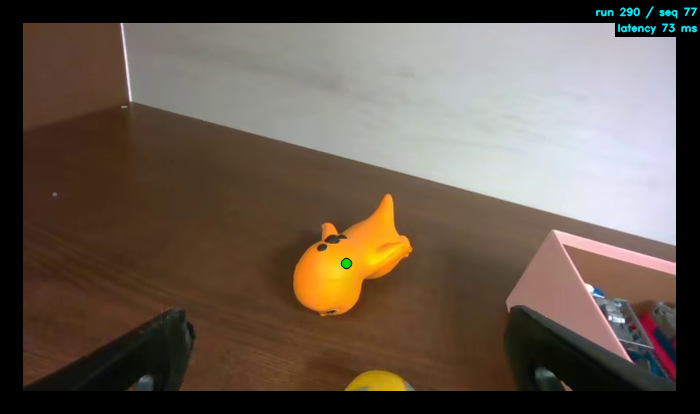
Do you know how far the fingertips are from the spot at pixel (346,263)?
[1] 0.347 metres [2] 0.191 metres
2

